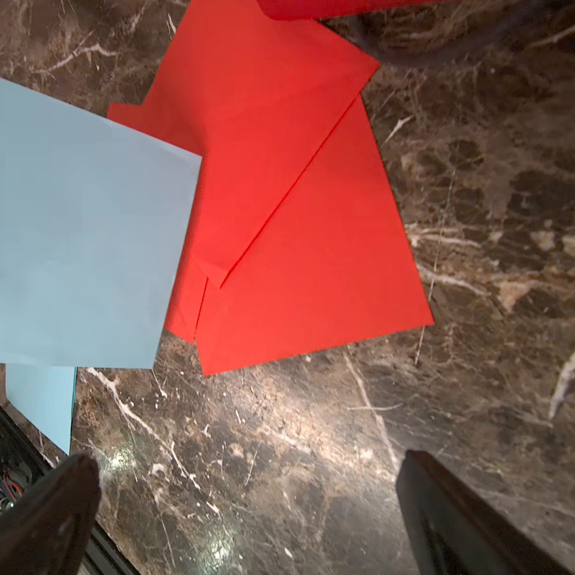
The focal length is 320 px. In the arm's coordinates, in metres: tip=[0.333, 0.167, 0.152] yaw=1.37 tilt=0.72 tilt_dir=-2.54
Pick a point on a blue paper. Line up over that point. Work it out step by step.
Blue paper: pixel (37, 206)
Where the gripper would land: (362, 370)
Gap right in the picture: about -0.195 m
Gap up in the picture: about 0.103 m
Picture right, in the arm's axes = (cos(yaw), sin(yaw)) = (cos(1.37), sin(1.37)) = (0.199, 0.980)
Picture up, in the arm's axes = (-sin(yaw), cos(yaw)) = (-0.980, 0.199)
Move = gap right * picture right + gap up * picture up = -0.195 * (0.199, 0.980) + 0.103 * (-0.980, 0.199) = (-0.140, -0.171) m
Goal = tip + move = (0.333, 0.167) + (-0.140, -0.171) = (0.193, -0.004) m
Length of the move = sqrt((-0.140)^2 + (-0.171)^2) = 0.221 m
Already lined up (within 0.02 m)? 0.221 >= 0.02, so no
